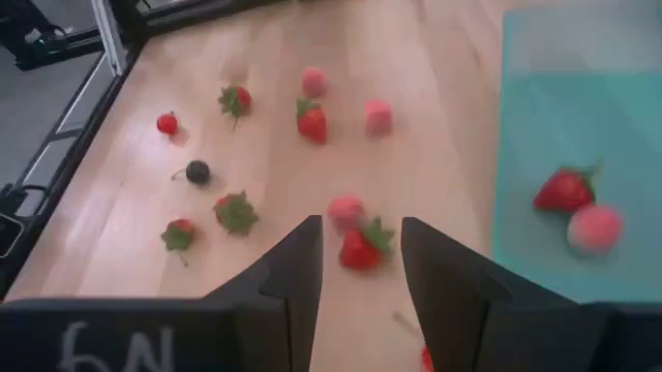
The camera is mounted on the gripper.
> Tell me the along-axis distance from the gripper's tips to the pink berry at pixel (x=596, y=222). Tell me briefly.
Roughly 10.0 centimeters ahead of the tips.
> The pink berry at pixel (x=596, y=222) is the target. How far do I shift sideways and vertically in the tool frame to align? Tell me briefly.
Shift 16.5 centimeters to the right and 4.5 centimeters down.
